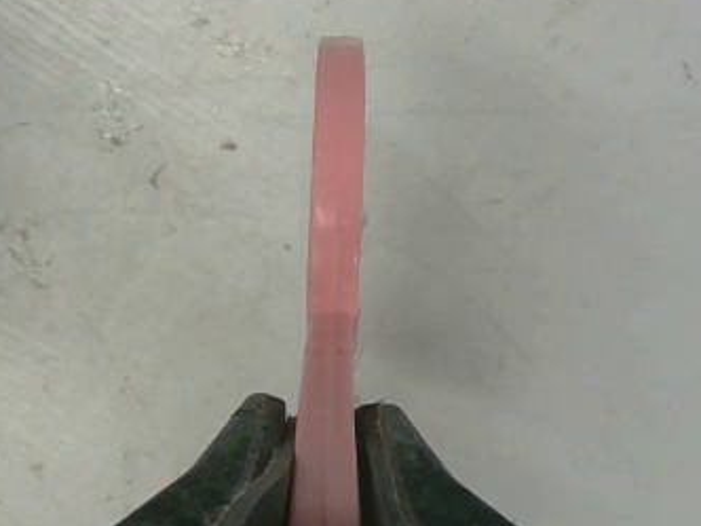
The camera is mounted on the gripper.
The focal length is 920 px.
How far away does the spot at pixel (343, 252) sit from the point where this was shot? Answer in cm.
15.0
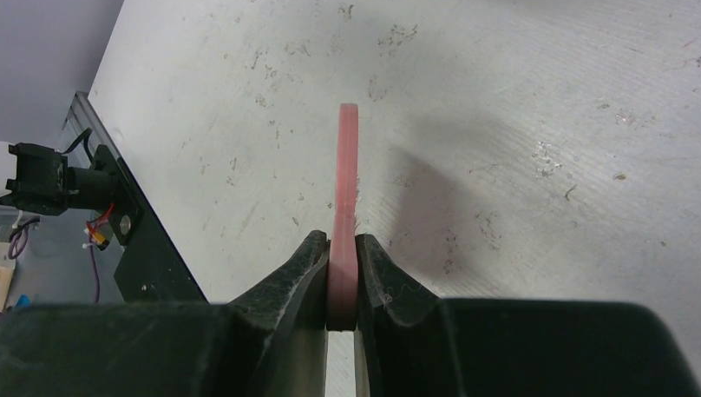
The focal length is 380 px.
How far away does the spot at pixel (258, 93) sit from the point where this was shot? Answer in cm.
42.6
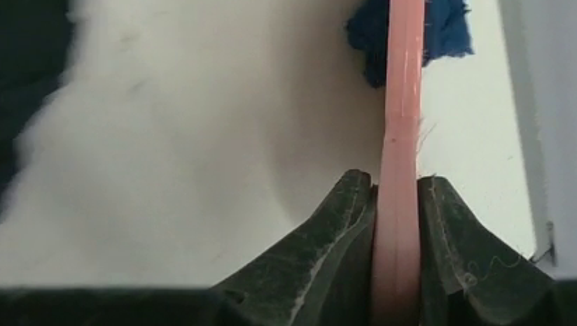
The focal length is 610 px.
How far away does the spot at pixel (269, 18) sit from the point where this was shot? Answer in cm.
22.4
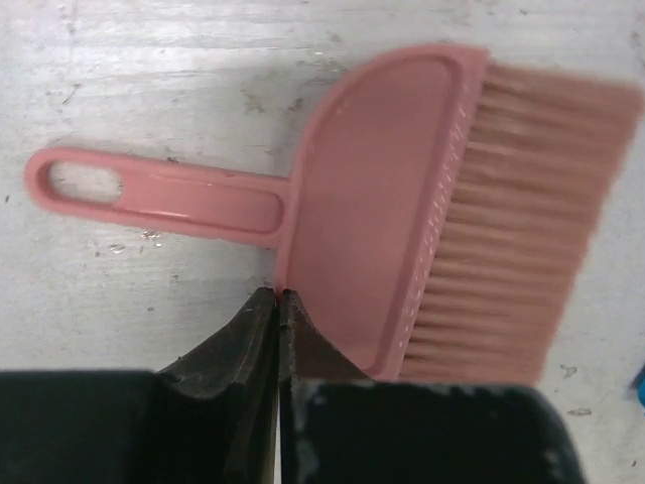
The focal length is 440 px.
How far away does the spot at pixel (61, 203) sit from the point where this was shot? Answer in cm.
13.6
